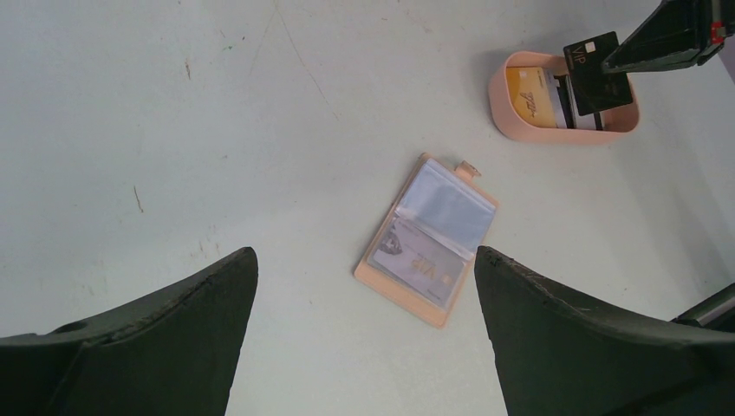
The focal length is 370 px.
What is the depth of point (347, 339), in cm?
34.7
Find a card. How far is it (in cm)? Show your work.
Location: (603, 93)
Endpoints: (588, 39), (607, 109)
Apparent size = √((607 - 588)² + (109 - 39)²) = 73 px
Actual size ≈ 8.2 cm
Depth = focal length · actual size / apparent size = 370 · 8.2 / 73 = 41.6 cm
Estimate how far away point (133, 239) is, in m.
0.32
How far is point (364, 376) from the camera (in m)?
0.34
